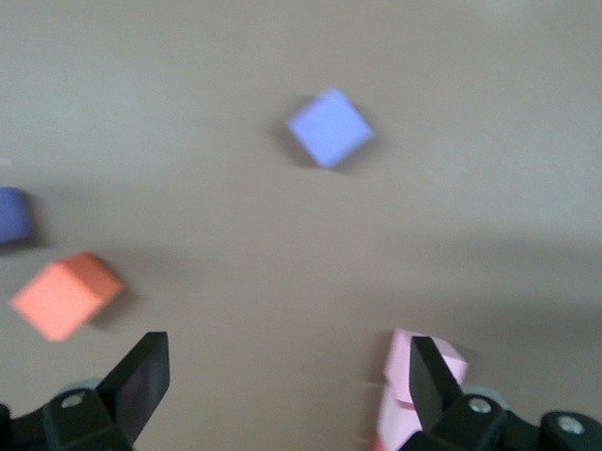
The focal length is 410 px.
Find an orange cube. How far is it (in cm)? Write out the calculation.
Pixel: (68, 295)
Endpoints: (43, 268), (90, 319)
Size in the image = √((90 − 43)² + (319 − 268)²) = 69 px
Real size ≈ 7.0 cm
Distance from the camera = focal length × real size ÷ size in the image = 410 × 7.0 ÷ 69 = 41.6 cm
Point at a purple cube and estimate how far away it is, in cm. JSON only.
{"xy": [0, 217], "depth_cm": 44.0}
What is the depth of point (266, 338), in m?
0.489
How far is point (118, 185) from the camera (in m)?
0.471
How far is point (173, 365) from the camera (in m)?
0.486
